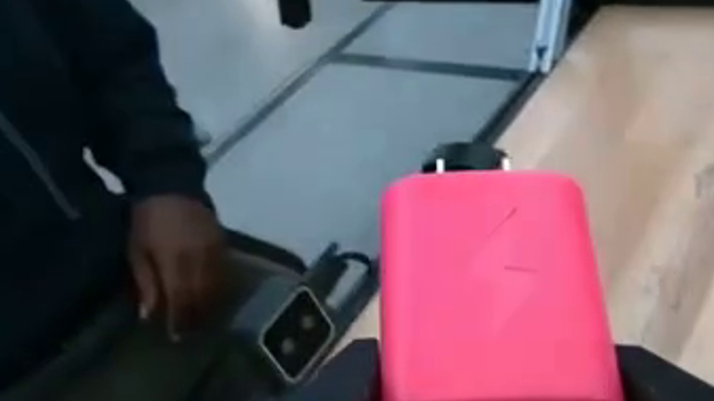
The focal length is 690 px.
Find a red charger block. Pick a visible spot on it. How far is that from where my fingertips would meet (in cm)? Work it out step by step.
Where the fingertips would meet: at (489, 367), depth ≈ 10.9 cm
Red charger block: at (501, 382), depth ≈ 8.2 cm
Ahead = object depth - fingertip depth = 8.2 - 10.9 = -2.7 cm
Right of the fingertips ≈ -0.1 cm
Down from the fingertips ≈ -0.3 cm
Total distance = √(ahead² + right² + down²) = √((-2.7)² + (-0.1)² + (-0.3)²) = 2.7 cm
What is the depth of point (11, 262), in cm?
44.3
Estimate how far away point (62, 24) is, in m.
0.483
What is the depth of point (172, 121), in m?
0.537
